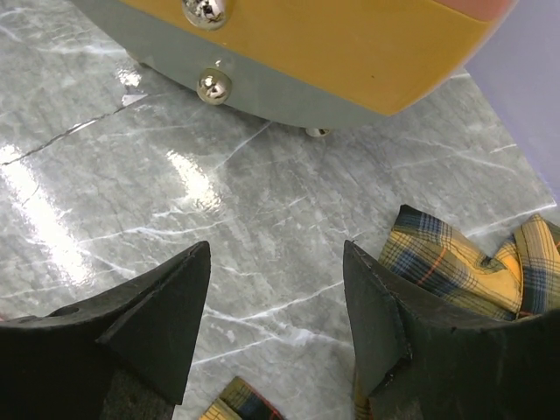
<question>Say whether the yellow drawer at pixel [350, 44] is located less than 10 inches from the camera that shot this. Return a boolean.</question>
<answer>true</answer>
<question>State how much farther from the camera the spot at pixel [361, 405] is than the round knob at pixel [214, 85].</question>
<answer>approx. 1.6 inches</answer>
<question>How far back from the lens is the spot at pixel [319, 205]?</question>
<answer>approx. 11.3 inches</answer>
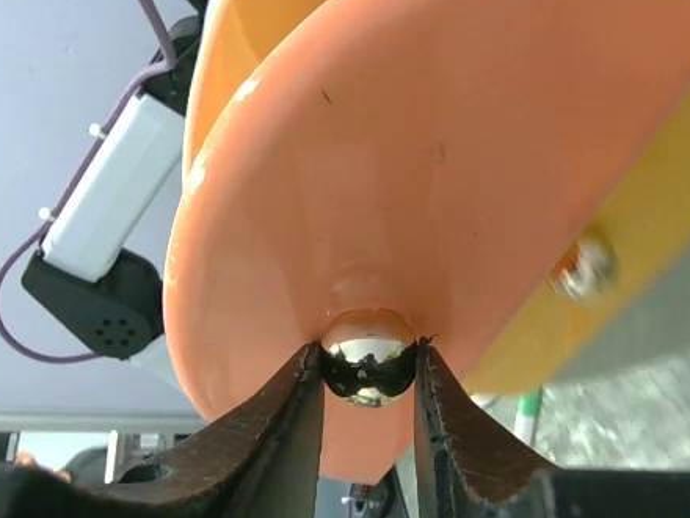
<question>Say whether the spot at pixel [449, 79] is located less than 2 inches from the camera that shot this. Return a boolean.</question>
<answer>false</answer>
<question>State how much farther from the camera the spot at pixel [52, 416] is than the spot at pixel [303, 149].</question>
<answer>approx. 35.1 inches</answer>
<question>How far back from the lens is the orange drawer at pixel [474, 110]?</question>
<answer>approx. 4.2 inches</answer>
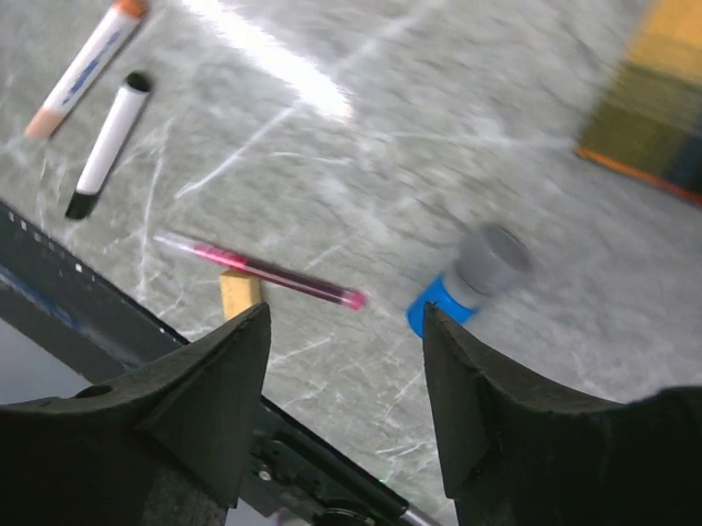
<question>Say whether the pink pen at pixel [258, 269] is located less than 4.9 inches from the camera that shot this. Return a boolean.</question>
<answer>false</answer>
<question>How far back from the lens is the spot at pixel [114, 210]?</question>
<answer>approx. 11.5 inches</answer>
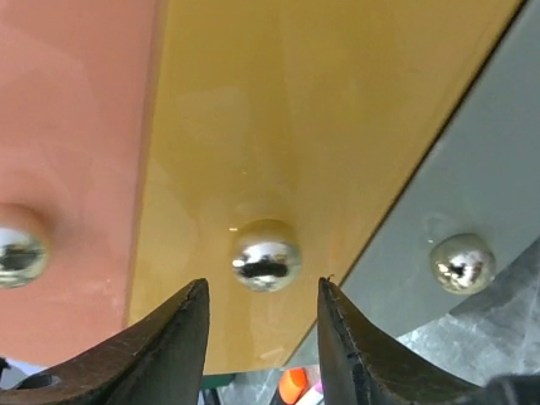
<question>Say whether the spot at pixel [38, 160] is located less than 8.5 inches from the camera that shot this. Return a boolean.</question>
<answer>true</answer>
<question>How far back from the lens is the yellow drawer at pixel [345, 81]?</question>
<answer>approx. 4.9 inches</answer>
